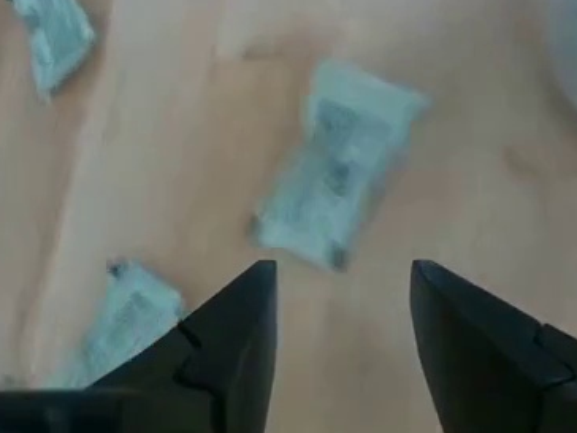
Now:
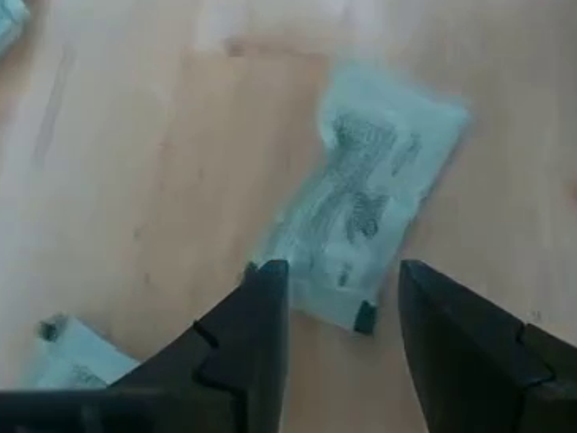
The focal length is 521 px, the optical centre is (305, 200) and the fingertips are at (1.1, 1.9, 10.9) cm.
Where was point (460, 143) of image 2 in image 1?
[417, 123]
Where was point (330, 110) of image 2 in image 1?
[316, 101]
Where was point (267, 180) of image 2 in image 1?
[269, 156]
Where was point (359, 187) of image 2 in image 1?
[336, 160]
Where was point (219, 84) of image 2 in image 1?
[235, 84]
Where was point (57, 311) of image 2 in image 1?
[122, 256]
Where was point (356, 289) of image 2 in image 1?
[330, 236]
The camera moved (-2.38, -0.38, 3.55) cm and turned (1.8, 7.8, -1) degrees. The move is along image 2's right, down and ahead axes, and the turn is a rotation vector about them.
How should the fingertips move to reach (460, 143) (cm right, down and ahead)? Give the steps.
In image 1: (417, 123)
Lens distortion: small
Corrected for the turn = (417, 123) rotated by (-1.8, -7.8, 1) degrees = (345, 142)
Shift in x = 345 - 460 = -115 px
Pixels from centre = 345 - 305 = 40 px
Depth = (focal length * move right - pixels from centre * move ahead) / shift = (521 * (-2.38) - 40 * 3.55) / (-115) = (-1239.98 - 142) / (-115) = -1381.98 / (-115) = 12.0 cm
Right of the camera = (x - centre x) * depth / focal length = (460 - 305) * 12.0 / 521 = 3.6 cm
Down from the camera = (y - centre y) * depth / focal length = (143 - 200) * 12.0 / 521 = -1.3 cm
Offset = (right, down, depth) - fingertips = (3.6, -1.3, 12.0) - (1.1, 1.9, 10.9) = (2.5, -3.2, 1.1) cm
Is that point where the fingertips would close? no
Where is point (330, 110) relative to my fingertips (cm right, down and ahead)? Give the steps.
In image 1: (316, 101)
Lens distortion: small
Corrected for the turn = (316, 101) rotated by (-1.8, -7.8, 1) degrees = (247, 117)
Shift in x = 247 - 330 = -83 px
Pixels from centre = 247 - 305 = -58 px
Depth = (focal length * move right - pixels from centre * move ahead) / shift = (521 * (-2.38) - (-58) * 3.55) / (-83) = (-1239.98 - (-205.9)) / (-83) = -1034.08 / (-83) = 12.5 cm
Right of the camera = (x - centre x) * depth / focal length = (330 - 305) * 12.5 / 521 = 0.6 cm
Down from the camera = (y - centre y) * depth / focal length = (110 - 200) * 12.5 / 521 = -2.2 cm
Offset = (right, down, depth) - fingertips = (0.6, -2.2, 12.5) - (1.1, 1.9, 10.9) = (-0.5, -4.1, 1.6) cm
Is that point where the fingertips would close? no
